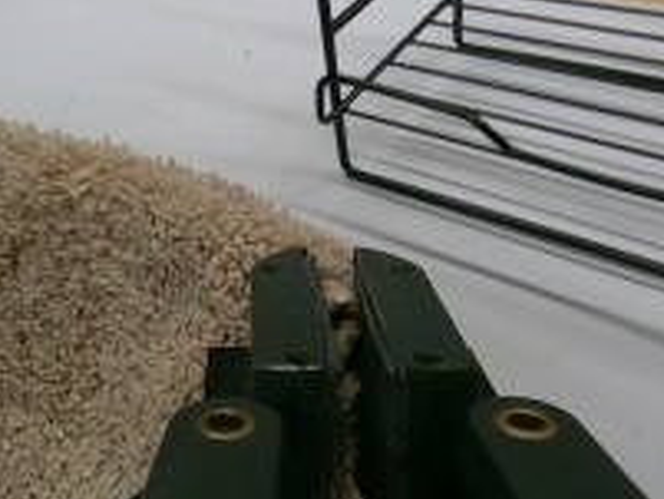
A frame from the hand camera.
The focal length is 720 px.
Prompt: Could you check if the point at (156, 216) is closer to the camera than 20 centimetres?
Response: yes

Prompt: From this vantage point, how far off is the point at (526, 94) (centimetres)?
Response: Maybe 32.7 centimetres.

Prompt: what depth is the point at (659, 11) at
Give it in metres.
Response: The point at (659, 11) sits about 0.363 metres away.

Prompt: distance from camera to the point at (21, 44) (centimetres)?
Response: Its depth is about 41.7 centimetres.

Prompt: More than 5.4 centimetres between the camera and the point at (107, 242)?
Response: yes

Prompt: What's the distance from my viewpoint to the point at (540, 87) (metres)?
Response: Depth: 0.330 metres.

